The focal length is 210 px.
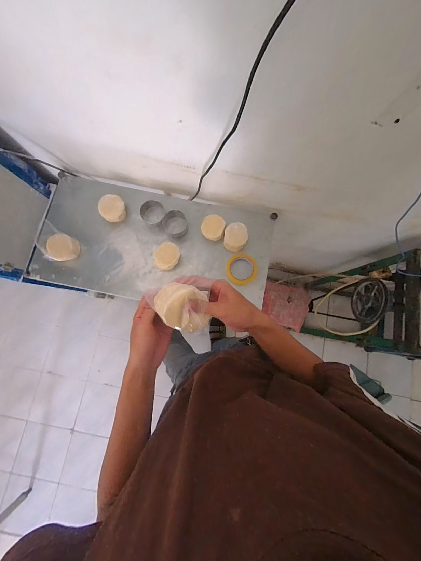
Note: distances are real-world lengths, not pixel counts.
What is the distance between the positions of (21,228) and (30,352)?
111.4 cm

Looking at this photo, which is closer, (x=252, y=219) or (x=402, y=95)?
(x=402, y=95)

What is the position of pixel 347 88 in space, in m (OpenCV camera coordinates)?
(0.248, -0.348, 0.384)

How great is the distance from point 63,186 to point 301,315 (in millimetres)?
1300

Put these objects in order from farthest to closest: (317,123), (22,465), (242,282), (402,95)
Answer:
(22,465), (242,282), (317,123), (402,95)

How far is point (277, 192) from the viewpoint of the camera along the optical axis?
0.659m

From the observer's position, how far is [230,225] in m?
0.714

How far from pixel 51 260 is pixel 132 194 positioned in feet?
1.132

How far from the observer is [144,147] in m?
0.585

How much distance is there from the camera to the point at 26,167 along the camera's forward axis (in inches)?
28.27

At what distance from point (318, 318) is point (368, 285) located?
0.764 metres

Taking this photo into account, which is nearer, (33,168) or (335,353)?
(33,168)

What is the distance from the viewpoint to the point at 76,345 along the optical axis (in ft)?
4.678

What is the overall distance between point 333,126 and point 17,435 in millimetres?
2162

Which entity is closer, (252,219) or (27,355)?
(252,219)

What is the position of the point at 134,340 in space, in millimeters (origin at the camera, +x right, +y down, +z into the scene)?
(-131, 103, 365)

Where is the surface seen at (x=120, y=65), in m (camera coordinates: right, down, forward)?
(-0.171, -0.407, 0.401)

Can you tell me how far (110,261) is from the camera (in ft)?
2.387

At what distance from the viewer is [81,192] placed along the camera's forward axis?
0.776 meters

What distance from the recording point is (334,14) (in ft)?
1.093

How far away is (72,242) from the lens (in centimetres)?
69.6

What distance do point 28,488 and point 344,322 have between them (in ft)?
7.304

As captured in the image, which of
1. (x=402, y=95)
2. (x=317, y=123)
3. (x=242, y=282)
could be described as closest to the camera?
(x=402, y=95)
